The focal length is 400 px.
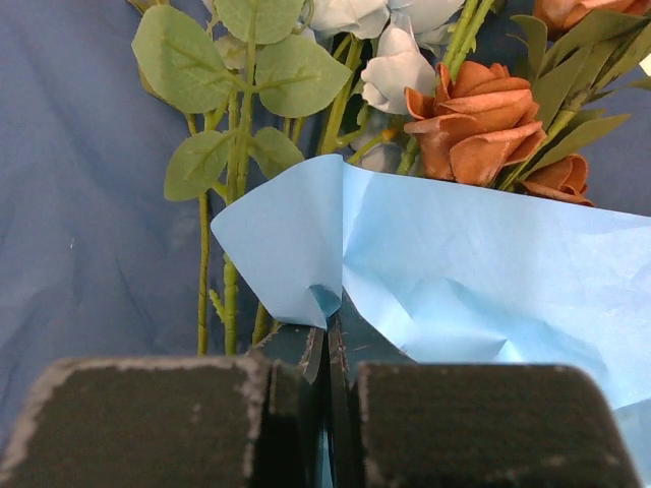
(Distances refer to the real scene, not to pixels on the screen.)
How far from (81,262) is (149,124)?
7.4cm

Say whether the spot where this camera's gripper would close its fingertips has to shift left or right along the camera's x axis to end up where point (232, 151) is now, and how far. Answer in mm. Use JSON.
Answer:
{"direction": "left", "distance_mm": 39}

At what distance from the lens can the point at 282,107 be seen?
15.1 centimetres

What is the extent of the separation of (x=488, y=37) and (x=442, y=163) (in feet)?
0.277

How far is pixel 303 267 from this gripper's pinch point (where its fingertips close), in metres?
0.037

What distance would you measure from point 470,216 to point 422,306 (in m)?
0.040

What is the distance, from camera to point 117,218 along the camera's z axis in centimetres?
19.1

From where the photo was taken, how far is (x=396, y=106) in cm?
16.3

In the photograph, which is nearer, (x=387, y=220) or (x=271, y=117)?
(x=387, y=220)

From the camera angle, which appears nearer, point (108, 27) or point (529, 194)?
point (529, 194)

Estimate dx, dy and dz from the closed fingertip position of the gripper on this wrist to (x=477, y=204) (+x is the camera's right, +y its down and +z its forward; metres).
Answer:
(0.058, -0.033, 0.003)

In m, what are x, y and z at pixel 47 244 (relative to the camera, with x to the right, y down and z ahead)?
(-0.136, -0.001, 0.189)

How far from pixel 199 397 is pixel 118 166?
19.4 centimetres

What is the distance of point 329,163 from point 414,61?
0.230 ft

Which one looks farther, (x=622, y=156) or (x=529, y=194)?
(x=622, y=156)

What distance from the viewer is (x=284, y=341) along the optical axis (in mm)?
90

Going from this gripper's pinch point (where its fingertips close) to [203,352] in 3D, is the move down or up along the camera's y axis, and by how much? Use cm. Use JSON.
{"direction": "down", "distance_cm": 3.2}

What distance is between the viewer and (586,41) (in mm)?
147

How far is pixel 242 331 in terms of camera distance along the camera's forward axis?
0.184 m

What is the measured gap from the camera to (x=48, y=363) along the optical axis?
182 millimetres

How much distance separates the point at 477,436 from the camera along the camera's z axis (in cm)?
3.0

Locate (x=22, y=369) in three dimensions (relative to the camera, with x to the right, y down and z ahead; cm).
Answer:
(-14.1, 5.6, 18.1)

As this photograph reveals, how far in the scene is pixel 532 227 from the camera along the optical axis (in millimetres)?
153

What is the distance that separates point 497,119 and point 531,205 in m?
0.036

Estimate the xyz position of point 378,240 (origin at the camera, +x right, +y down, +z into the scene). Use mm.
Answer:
(18, -2, 150)
